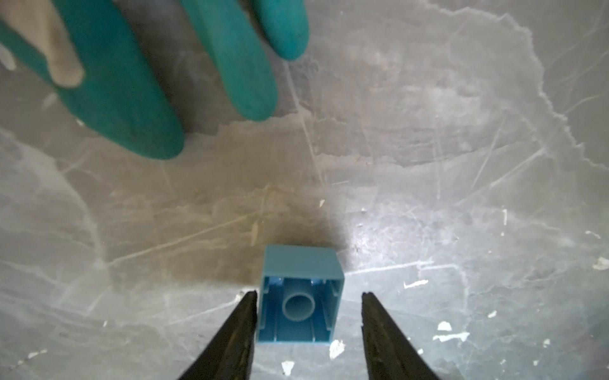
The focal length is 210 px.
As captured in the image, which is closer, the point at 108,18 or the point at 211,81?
the point at 108,18

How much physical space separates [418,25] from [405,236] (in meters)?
0.085

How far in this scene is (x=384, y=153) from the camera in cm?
9.3

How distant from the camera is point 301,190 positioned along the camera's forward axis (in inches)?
3.69

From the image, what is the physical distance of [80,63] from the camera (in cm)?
5.4

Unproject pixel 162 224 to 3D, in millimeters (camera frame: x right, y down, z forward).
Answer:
(-62, 16, 91)

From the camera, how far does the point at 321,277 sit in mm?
80

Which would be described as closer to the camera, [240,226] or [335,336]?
[240,226]

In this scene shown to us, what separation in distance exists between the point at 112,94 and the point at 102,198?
0.158ft

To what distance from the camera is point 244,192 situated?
91 mm

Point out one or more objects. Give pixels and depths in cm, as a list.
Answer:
- light blue square lego brick [302, 296]: 8.9 cm

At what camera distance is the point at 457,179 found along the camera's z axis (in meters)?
0.101

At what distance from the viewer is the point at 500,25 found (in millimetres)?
84

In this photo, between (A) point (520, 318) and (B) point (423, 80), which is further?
(A) point (520, 318)

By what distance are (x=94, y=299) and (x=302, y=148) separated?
0.115 m

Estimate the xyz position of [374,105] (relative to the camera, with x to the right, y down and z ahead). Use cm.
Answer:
(2.8, -3.0, 8.7)

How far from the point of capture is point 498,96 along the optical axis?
0.302ft

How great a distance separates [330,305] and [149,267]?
0.082 m
